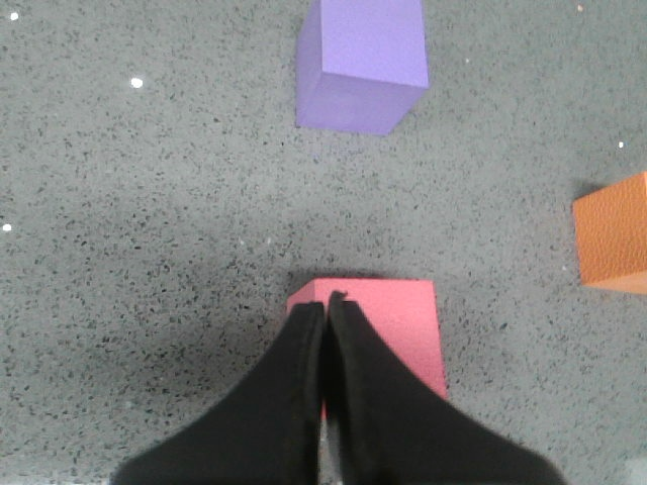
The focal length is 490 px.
### Given the spot at (x=399, y=142) and the spot at (x=366, y=408), return the one farther from the camera.
The spot at (x=399, y=142) sits farther back.

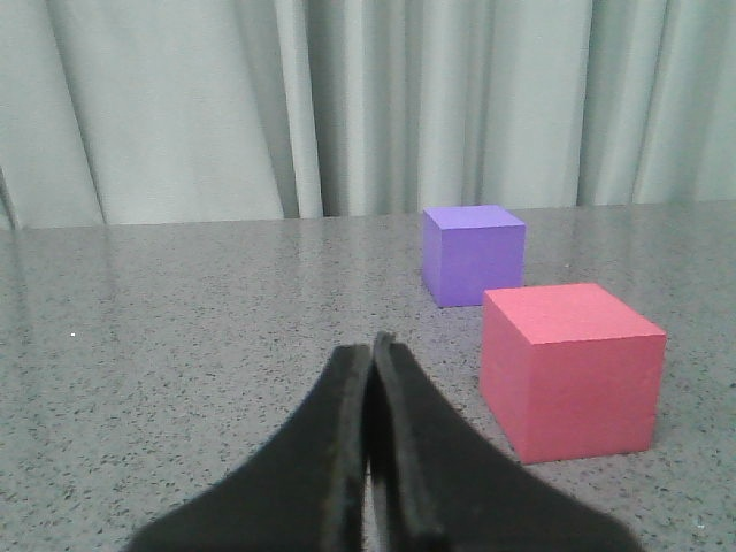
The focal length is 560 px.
### Given the spot at (x=351, y=506) and the spot at (x=73, y=414), return the one farther from the camera.
The spot at (x=73, y=414) sits farther back.

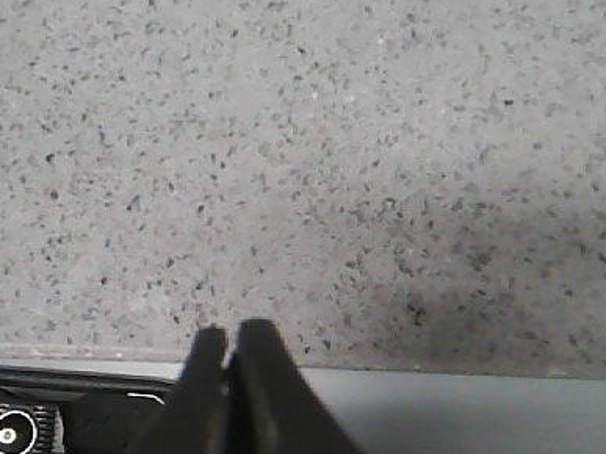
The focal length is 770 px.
### Given the spot at (x=403, y=343) and the spot at (x=254, y=349), return the one farther from the camera.
The spot at (x=403, y=343) sits farther back.

